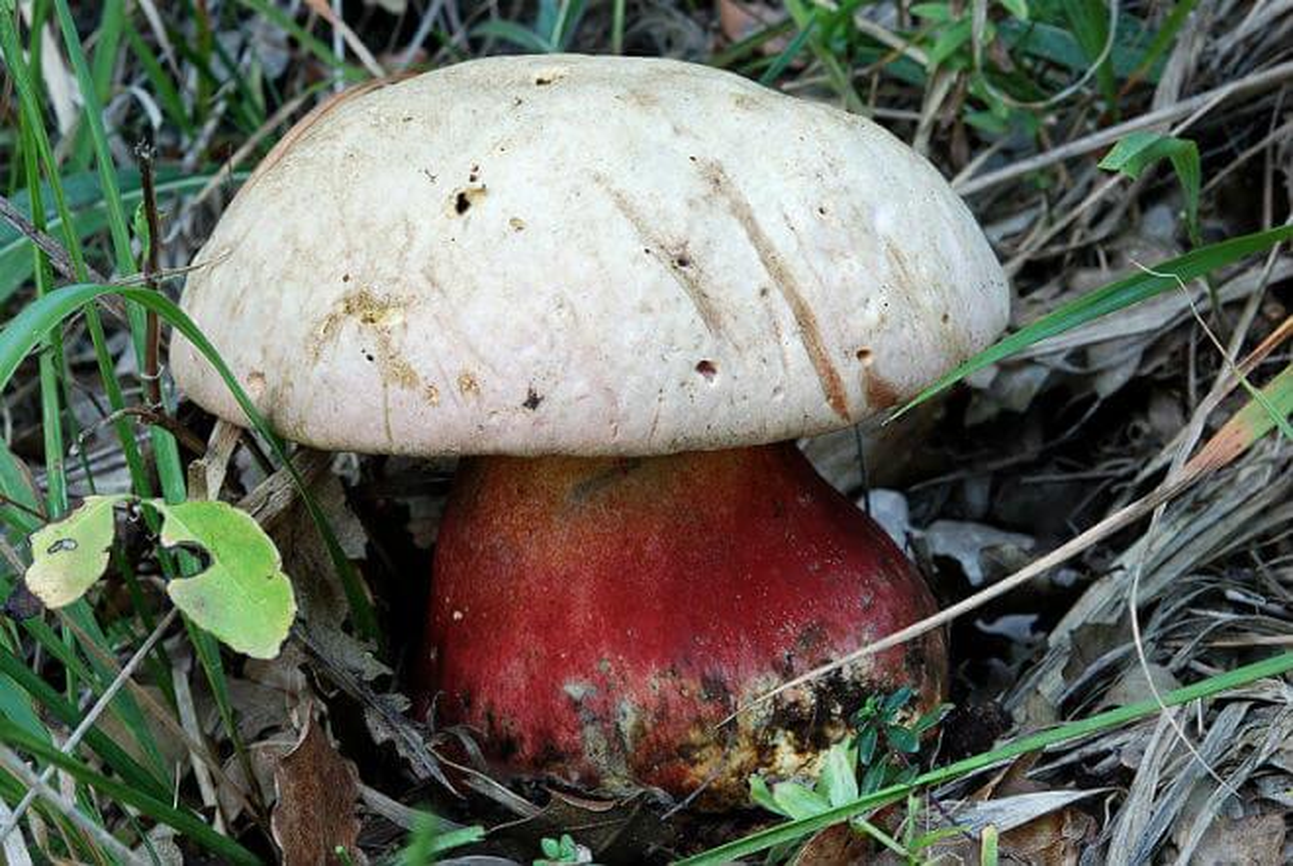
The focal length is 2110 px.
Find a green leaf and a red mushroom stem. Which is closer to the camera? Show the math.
Green leaf: at (230, 577), depth ~ 37.1 cm
Red mushroom stem: at (663, 616), depth ~ 45.2 cm
Depths: 37.1 < 45.2
Closer to the camera: green leaf
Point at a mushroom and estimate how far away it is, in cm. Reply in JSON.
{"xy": [614, 386], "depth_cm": 39.4}
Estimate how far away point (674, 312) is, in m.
0.399
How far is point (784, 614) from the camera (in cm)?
46.0
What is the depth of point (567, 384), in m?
0.393
